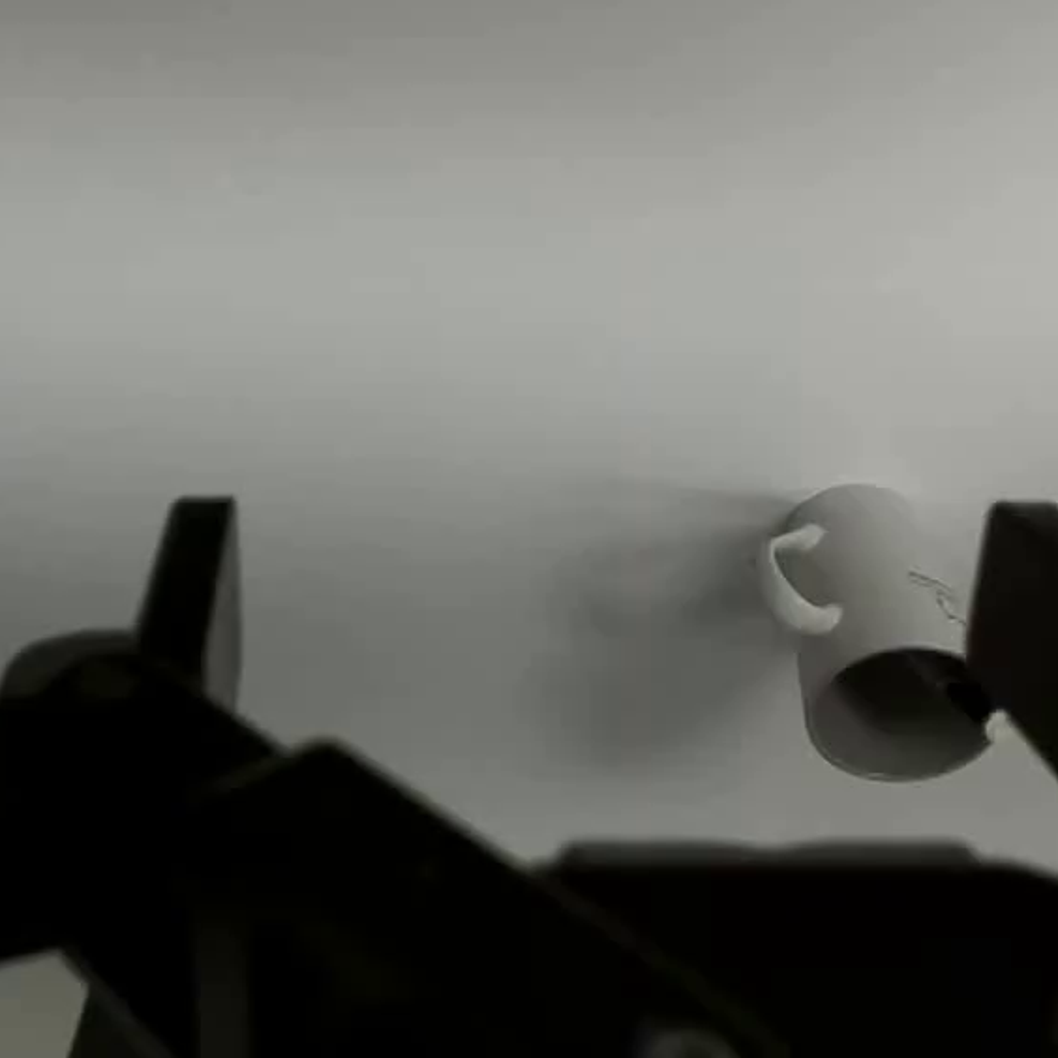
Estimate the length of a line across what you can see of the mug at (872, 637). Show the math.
Physical size: about 14.4 cm
Edge pixels: (822, 492), (921, 779)
Apparent size = sqrt((921 - 822)^2 + (779 - 492)^2) = 304 px
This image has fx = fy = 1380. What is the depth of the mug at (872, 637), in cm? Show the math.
Distance = focal length * physical size / apparent size = 1380 * 14.4 / 304 = 65.4 cm
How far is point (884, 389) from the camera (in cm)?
67.0
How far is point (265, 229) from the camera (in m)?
0.661
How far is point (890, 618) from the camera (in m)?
0.606
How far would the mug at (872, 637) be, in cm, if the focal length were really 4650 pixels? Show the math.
Distance = focal length * physical size / apparent size = 4650 * 14.4 / 304 = 220.3 cm
